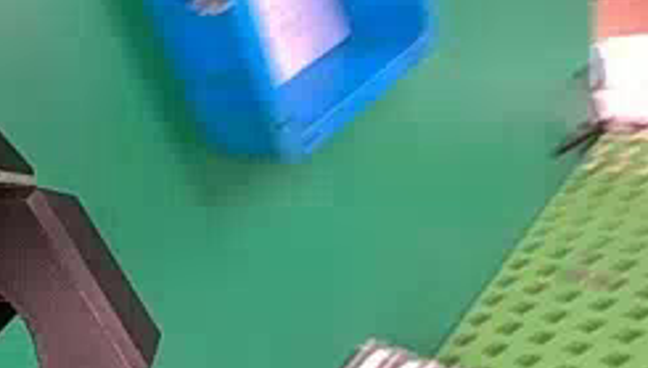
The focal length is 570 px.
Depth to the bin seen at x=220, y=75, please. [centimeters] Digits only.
44.3
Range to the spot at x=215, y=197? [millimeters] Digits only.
528
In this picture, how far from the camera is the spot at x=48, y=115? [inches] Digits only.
15.7
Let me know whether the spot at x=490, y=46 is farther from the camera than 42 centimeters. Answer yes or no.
Yes
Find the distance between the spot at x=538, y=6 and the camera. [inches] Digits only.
39.7
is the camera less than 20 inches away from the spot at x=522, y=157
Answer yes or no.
No
